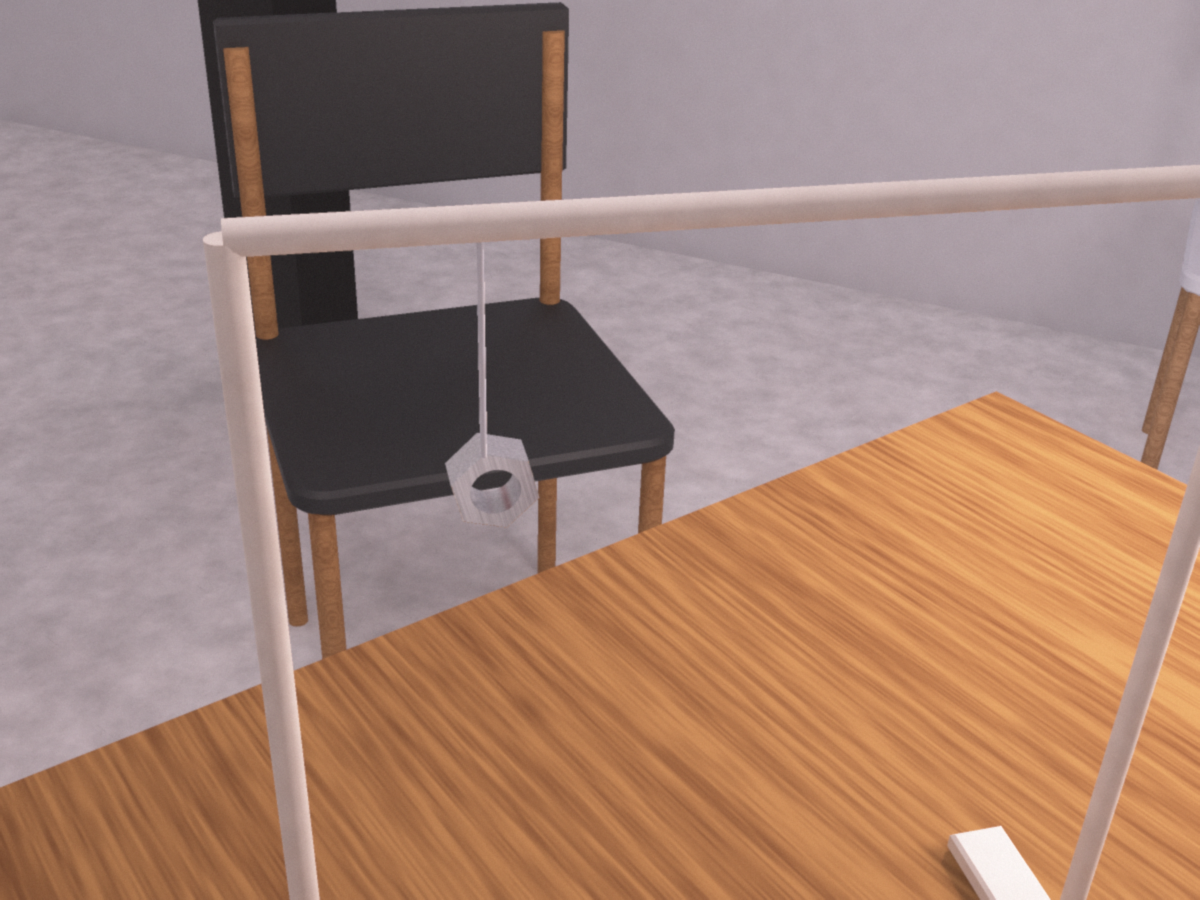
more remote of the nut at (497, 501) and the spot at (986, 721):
the spot at (986, 721)
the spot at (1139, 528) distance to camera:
96.7 centimetres
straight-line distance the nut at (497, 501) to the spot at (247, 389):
9.2 centimetres
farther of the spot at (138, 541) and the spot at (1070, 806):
the spot at (138, 541)
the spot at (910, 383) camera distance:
260.5 centimetres
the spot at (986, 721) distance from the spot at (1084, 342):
221.0 centimetres
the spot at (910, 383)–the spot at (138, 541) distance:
148.6 centimetres
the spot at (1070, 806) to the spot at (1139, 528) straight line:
31.5 centimetres
